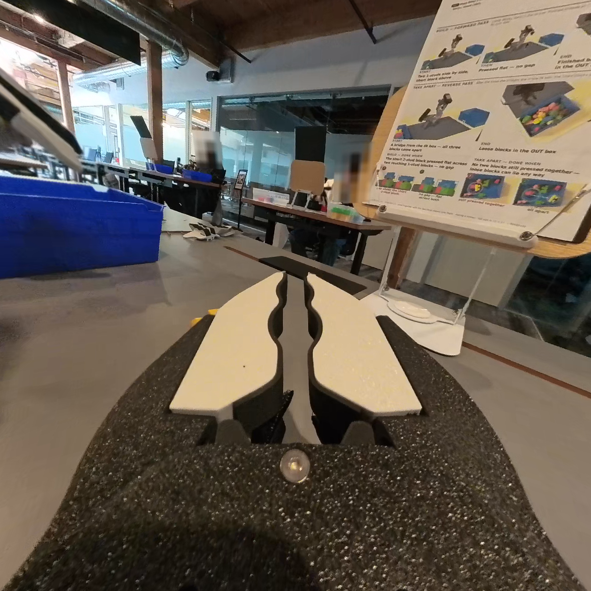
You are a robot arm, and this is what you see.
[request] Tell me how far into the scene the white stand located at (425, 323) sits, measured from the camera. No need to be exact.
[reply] Somewhere near 0.4 m.
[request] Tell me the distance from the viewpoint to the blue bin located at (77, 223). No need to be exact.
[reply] Estimated at 0.3 m.
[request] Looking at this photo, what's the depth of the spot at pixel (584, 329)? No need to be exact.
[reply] Roughly 2.4 m.
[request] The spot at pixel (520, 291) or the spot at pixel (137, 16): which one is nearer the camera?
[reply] The nearer one is the spot at pixel (520, 291).
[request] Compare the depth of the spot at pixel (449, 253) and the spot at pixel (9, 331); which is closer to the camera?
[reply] The spot at pixel (9, 331) is closer to the camera.
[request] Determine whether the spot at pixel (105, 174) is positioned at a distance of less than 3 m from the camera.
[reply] no
